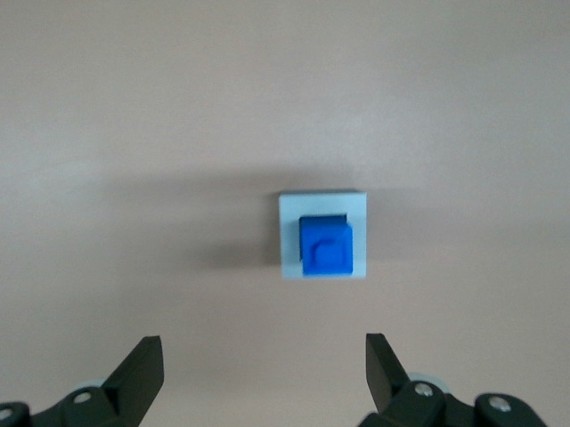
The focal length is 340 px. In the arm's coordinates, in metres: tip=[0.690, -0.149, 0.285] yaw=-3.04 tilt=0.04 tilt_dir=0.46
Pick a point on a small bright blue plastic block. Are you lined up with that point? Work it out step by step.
Small bright blue plastic block: at (325, 235)
Where the gripper would land: (288, 235)
Gap right in the picture ≈ 0.037 m
Gap up in the picture ≈ 0.009 m
Picture right, in the arm's axes = (cos(yaw), sin(yaw)) = (cos(-3.04), sin(-3.04)) = (-0.995, -0.101)
Picture up, in the arm's axes = (-sin(yaw), cos(yaw)) = (0.101, -0.995)
Move = gap right × picture right + gap up × picture up = 0.037 × (-0.995, -0.101) + 0.009 × (0.101, -0.995) = (-0.036, -0.013) m
Goal = tip + move = (0.690, -0.149) + (-0.036, -0.013) = (0.654, -0.162) m
Distance to move = √((-0.036)² + (-0.013)²) = 0.038 m
Lined up (within 0.02 m)? 0.038 ≥ 0.02, so no
